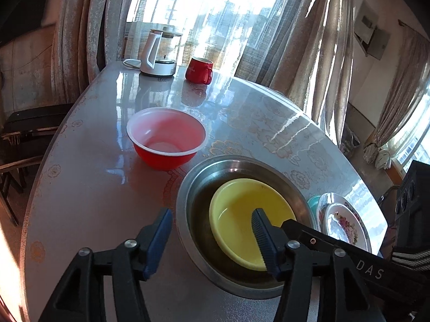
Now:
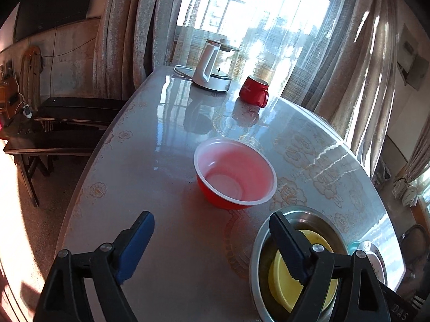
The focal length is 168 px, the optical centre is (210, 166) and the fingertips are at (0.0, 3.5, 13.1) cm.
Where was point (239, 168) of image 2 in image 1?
[175, 132]
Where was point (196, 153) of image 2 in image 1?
[129, 123]
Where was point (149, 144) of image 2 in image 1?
[100, 129]
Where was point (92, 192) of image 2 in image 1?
[50, 174]
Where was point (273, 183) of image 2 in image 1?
[205, 137]
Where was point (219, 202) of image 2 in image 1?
[154, 159]
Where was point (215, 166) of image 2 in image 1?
[153, 135]
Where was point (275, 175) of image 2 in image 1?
[207, 131]
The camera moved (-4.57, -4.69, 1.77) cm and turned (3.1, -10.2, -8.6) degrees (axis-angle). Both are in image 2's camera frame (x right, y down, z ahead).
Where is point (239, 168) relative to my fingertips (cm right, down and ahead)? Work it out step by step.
In image 1: (175, 132)
Lens distortion: small
Corrected for the turn = (175, 132) rotated by (-3.1, 10.2, 8.6) degrees = (210, 139)
Parallax in x = 210 - 239 = -29 px
Pixels from centre = 210 - 210 = 0 px
Depth = (focal length · move right - pixels from centre · move ahead) / parallax = (168 · (-4.57) - 0 · 1.77) / (-29) = (-767.76 - 0) / (-29) = -767.76 / (-29) = 26.5 cm
Right of the camera = (x - centre x) · depth / focal length = (239 - 210) · 26.5 / 168 = 4.6 cm
Down from the camera = (y - centre y) · depth / focal length = (168 - 166) · 26.5 / 168 = 0.3 cm
Offset = (right, down, depth) - fingertips = (4.6, 0.3, 26.5) - (0.0, 3.5, 13.1) = (4.6, -3.2, 13.4) cm
Would the fingertips close on that exact spot? no
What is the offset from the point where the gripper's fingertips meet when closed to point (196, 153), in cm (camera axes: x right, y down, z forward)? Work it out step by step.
In image 1: (129, 123)
Lens distortion: too large to triangulate
Depth by eye ≈ 20.7 cm
Right of the camera = (x - centre x) · depth / focal length = (196 - 210) · 20.7 / 168 = -1.7 cm
Down from the camera = (y - centre y) · depth / focal length = (153 - 166) · 20.7 / 168 = -1.6 cm
Offset = (right, down, depth) - fingertips = (-1.7, -1.6, 20.7) - (0.0, 3.5, 13.1) = (-1.7, -5.1, 7.6) cm
Would the fingertips close on that exact spot? no
